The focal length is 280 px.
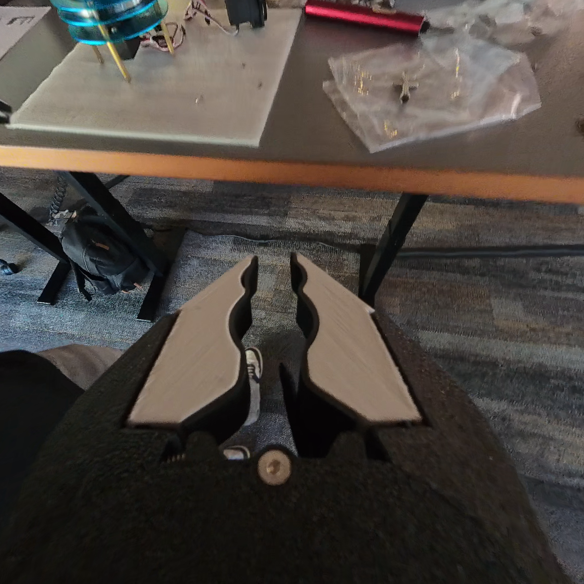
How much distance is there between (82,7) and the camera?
0.274 m

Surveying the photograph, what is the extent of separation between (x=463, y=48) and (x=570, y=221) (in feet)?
5.549

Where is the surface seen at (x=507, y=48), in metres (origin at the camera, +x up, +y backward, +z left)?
(0.284, -0.341, -0.250)

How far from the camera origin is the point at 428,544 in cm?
4.5

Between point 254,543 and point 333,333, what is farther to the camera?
point 333,333

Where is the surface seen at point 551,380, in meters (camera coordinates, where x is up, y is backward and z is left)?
(-0.352, -1.203, -1.028)

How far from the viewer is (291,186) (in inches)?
66.67

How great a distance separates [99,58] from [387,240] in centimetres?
81.1

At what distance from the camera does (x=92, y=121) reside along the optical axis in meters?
0.310

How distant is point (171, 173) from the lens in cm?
31.1

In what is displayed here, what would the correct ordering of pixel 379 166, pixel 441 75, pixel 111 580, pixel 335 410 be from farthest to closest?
pixel 441 75 → pixel 379 166 → pixel 335 410 → pixel 111 580

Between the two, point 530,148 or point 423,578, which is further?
point 530,148

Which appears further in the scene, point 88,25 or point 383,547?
point 88,25

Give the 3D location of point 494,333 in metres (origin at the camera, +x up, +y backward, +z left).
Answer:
(-0.181, -1.289, -0.872)

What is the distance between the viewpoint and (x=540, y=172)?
0.260 metres

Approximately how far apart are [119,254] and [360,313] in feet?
4.406

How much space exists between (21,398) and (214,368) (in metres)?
0.275

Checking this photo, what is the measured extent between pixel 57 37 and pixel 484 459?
673 millimetres

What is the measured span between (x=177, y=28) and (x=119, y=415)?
0.529 m

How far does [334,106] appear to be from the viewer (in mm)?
308

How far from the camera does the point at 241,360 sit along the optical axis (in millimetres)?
77

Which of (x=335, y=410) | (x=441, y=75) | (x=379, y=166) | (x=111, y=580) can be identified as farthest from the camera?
(x=441, y=75)

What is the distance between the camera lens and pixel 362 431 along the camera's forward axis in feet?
0.209
